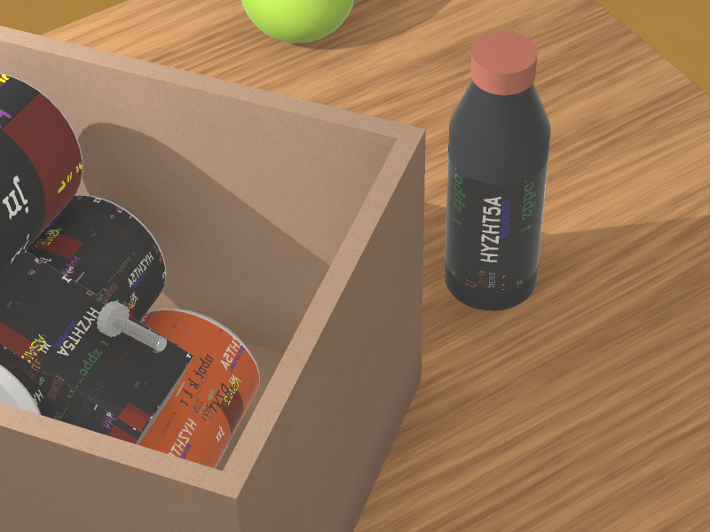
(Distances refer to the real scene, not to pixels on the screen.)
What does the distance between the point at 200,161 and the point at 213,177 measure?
10 millimetres

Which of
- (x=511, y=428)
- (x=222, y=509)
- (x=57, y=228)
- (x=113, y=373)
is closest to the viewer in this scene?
(x=222, y=509)

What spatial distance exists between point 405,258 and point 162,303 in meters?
0.169

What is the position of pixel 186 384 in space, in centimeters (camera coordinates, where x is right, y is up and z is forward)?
(-7.5, -5.3, 75.0)

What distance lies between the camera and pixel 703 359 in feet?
2.752

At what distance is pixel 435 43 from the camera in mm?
1008

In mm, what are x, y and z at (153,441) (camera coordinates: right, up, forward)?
(-87, -76, 729)

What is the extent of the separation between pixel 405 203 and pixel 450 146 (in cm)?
10.4

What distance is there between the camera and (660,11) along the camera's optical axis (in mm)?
2159

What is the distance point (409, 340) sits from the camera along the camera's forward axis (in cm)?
78.4

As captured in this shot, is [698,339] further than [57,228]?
Yes

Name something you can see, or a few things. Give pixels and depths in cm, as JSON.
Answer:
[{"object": "bottle", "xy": [496, 176], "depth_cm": 79.2}]

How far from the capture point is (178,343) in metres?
0.762

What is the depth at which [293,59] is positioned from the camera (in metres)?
0.999

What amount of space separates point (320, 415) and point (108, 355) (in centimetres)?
9.9

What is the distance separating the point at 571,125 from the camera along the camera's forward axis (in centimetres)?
95.6

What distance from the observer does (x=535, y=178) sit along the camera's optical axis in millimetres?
802

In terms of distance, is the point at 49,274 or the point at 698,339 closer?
the point at 49,274
